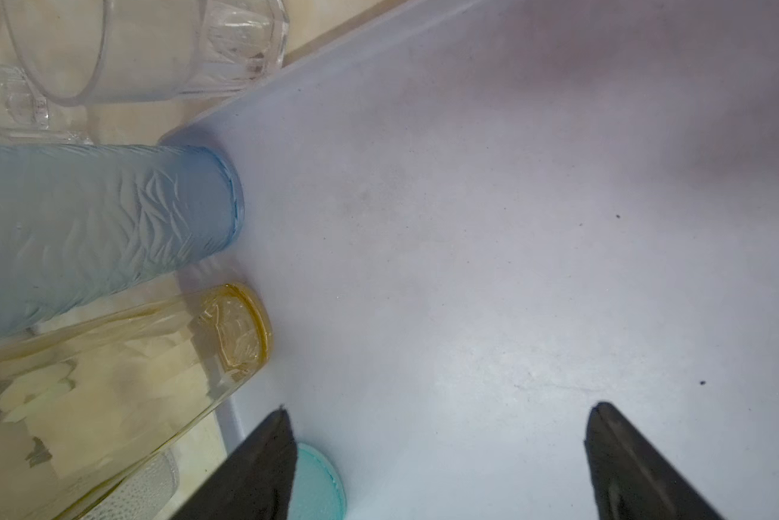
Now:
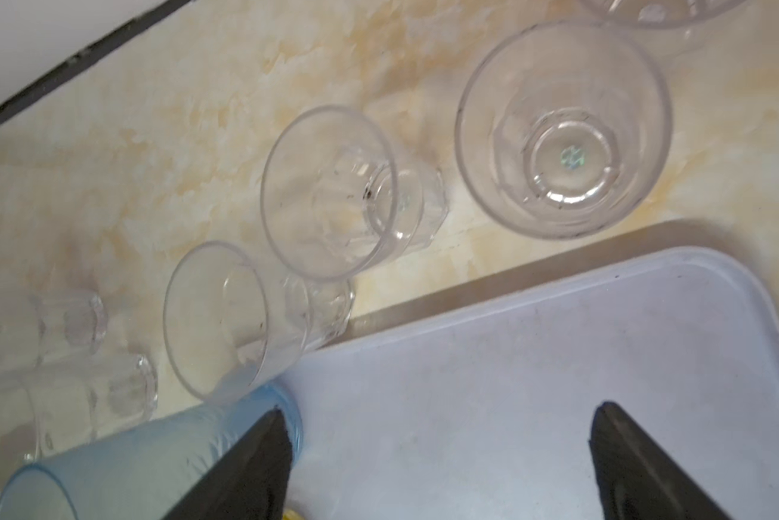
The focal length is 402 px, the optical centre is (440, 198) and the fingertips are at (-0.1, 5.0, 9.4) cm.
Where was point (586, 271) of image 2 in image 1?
out of view
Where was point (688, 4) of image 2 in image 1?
out of view
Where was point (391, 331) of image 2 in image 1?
[326, 51]
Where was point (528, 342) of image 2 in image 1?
[517, 49]
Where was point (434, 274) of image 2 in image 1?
out of view
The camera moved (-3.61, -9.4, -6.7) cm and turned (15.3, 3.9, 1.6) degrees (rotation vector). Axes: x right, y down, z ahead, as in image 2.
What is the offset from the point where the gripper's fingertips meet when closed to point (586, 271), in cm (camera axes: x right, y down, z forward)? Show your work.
In image 1: out of view, so can't triangulate
Depth ~ 22.3 cm
Right of the camera ~ 8.1 cm
Down from the camera ~ 3.8 cm
From the fingertips = (right, down, depth) - fingertips = (8.1, 3.8, 22.3) - (-0.1, 5.0, 9.4) = (8.2, -1.2, 12.9) cm
Between the fingers? no
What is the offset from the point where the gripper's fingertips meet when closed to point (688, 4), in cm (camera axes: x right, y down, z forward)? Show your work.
In image 1: out of view, so can't triangulate
Depth ~ 22.4 cm
Right of the camera ~ 13.9 cm
Down from the camera ~ -10.1 cm
From the fingertips = (right, down, depth) - fingertips = (13.9, -10.1, 22.4) - (-0.1, 5.0, 9.4) = (14.0, -15.1, 13.0) cm
Between the fingers? no
